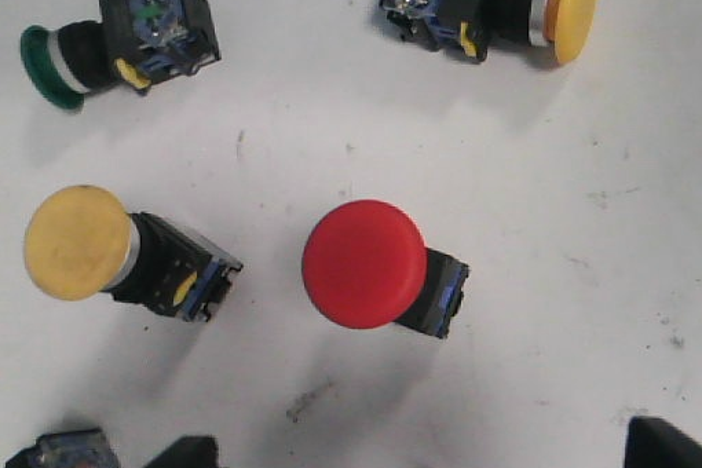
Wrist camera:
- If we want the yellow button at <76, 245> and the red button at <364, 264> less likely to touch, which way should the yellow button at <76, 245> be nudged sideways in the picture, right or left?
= left
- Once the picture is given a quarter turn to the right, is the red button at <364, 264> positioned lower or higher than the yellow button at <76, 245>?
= lower
